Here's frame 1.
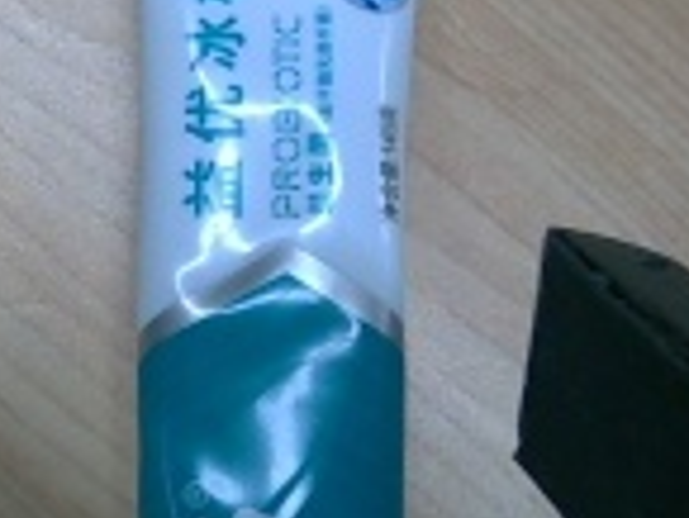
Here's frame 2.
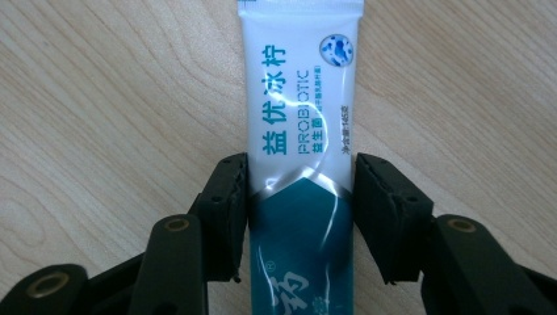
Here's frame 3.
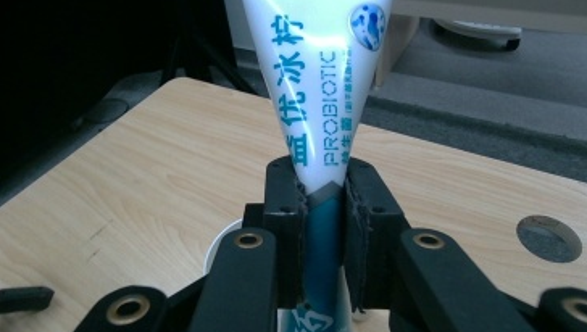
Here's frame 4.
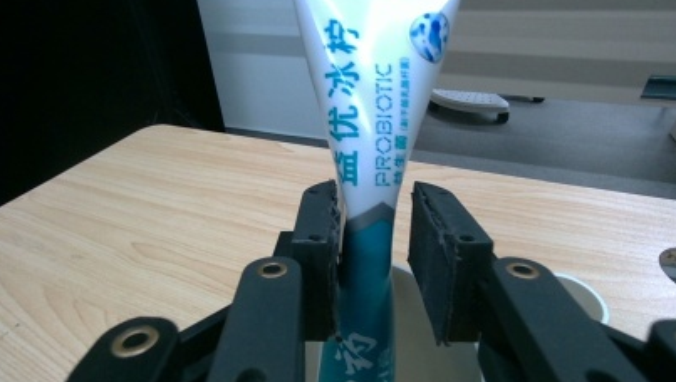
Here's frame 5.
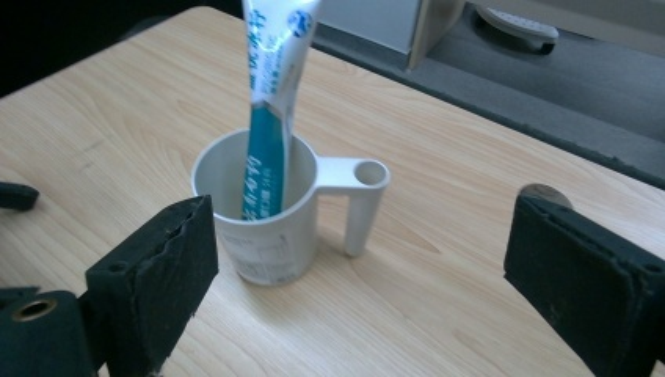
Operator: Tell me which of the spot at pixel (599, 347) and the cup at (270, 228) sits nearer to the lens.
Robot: The spot at pixel (599, 347)
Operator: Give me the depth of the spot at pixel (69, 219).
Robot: 29.7cm
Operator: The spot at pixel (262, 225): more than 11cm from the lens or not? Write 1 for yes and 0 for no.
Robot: 1
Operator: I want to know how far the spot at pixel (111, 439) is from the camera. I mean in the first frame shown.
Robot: 14.7cm
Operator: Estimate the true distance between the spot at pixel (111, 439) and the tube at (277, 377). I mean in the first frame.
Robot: 3.1cm
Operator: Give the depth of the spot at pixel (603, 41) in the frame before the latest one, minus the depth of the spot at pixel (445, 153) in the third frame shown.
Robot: 65.1cm
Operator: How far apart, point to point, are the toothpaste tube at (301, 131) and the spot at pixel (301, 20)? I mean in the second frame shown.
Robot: 3.4cm
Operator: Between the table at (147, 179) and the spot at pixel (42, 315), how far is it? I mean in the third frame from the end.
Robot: 17.0cm
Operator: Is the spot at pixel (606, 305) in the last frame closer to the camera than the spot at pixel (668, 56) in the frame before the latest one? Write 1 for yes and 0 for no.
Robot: 1
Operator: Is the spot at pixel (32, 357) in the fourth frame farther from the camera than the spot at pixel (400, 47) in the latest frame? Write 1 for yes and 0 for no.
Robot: 0
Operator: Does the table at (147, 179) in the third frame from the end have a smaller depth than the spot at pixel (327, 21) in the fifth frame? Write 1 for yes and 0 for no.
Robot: 1
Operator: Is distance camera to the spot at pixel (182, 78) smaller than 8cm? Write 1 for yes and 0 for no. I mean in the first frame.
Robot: 0
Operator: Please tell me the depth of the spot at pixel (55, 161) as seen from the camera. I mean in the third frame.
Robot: 146.6cm
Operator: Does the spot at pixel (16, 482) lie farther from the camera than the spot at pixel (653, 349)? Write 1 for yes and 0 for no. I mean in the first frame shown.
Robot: 1
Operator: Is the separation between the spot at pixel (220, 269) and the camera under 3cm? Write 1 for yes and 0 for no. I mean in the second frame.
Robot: 0
